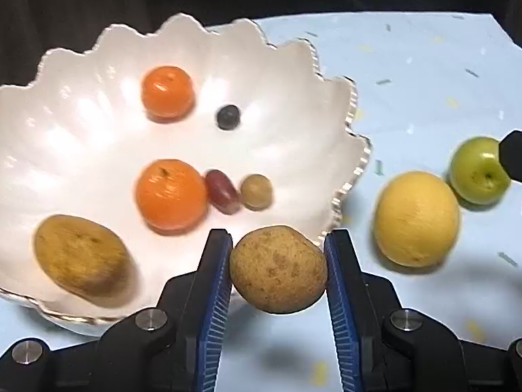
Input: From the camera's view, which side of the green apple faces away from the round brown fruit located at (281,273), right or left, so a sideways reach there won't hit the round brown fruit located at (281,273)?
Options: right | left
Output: right
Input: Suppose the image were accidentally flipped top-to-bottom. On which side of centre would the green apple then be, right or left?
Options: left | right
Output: right
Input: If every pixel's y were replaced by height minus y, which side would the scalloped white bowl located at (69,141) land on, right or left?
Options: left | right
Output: left
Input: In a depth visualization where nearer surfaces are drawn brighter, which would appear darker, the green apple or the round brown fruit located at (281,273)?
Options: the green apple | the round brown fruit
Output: the green apple
